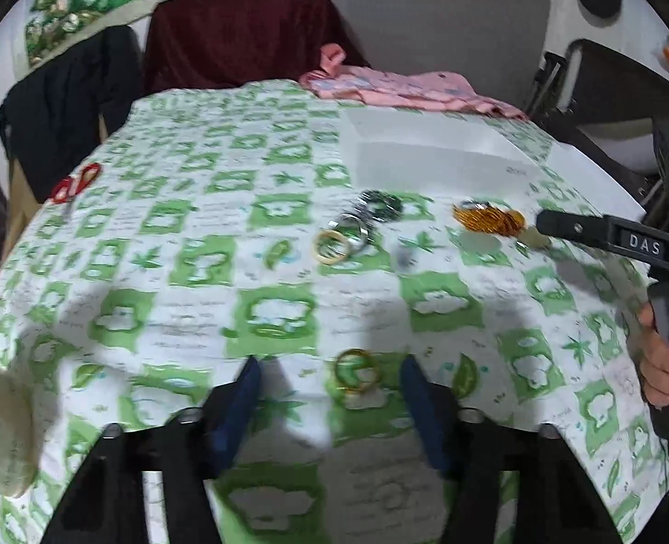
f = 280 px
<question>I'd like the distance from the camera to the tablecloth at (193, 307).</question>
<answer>5.5 inches</answer>
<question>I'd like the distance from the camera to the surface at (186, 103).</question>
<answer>17.9 inches</answer>
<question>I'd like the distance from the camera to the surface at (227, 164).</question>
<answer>9.8 inches</answer>
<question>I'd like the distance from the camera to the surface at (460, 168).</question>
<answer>8.4 inches</answer>
